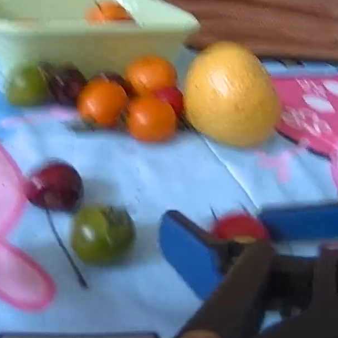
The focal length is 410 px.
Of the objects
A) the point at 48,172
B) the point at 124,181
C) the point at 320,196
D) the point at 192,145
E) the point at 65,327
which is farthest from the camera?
the point at 192,145

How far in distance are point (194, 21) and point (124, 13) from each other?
0.354 ft

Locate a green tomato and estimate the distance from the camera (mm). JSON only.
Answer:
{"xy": [102, 233], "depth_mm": 163}

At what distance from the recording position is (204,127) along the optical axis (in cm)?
25.9

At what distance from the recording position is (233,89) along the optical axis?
238 millimetres

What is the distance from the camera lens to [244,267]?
0.307ft

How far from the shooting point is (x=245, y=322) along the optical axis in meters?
0.07

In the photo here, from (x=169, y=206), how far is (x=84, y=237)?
0.06m

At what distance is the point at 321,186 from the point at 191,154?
8.8cm

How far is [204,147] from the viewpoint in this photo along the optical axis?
0.876 feet

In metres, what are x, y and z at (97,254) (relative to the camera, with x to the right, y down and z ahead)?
(-0.028, 0.035, 0.165)

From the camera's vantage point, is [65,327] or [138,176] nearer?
[65,327]

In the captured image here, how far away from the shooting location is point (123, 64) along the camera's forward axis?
30.1 centimetres

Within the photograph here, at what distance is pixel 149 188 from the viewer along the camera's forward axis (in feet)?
0.73

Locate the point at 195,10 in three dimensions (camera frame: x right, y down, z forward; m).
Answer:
(0.042, -0.208, 0.525)

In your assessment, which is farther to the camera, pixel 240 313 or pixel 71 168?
pixel 71 168

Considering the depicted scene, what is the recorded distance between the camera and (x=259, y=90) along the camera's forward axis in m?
0.24

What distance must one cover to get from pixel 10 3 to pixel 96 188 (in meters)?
0.26
